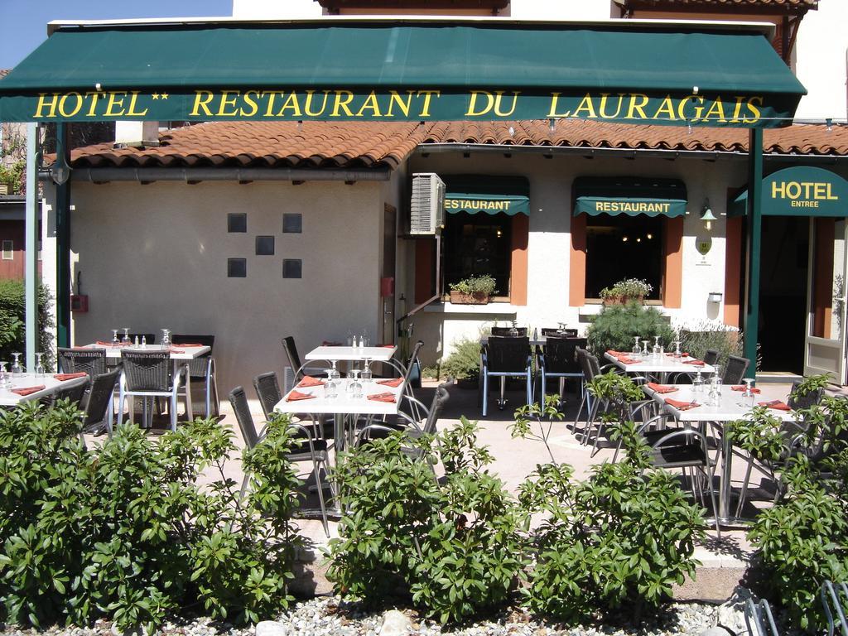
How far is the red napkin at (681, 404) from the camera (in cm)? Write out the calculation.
Edges: (664, 400), (699, 406)
Real size ≈ 26.6 cm
Size in the image = √((699 - 664)² + (406 - 400)²) = 36 px
Focal length ≈ 830 px
Distance = focal length × real size / size in the image = 830 × 26.6 / 36 = 613.3 cm
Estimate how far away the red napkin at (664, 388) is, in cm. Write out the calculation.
Edges: (646, 386), (677, 390)
Real size ≈ 26.0 cm
Size in the image = √((677 - 646)² + (390 - 386)²) = 31 px
Distance = focal length × real size / size in the image = 830 × 26.0 / 31 = 696.1 cm
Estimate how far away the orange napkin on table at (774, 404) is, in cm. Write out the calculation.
Edges: (757, 403), (790, 407)
Real size ≈ 24.6 cm
Size in the image = √((790 - 757)² + (407 - 403)²) = 33 px
Distance = focal length × real size / size in the image = 830 × 24.6 / 33 = 618.7 cm
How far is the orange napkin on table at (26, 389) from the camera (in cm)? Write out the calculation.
Edges: (11, 391), (45, 386)
Real size ≈ 26.4 cm
Size in the image = √((45 - 11)² + (391 - 386)²) = 34 px
Distance = focal length × real size / size in the image = 830 × 26.4 / 34 = 644.5 cm
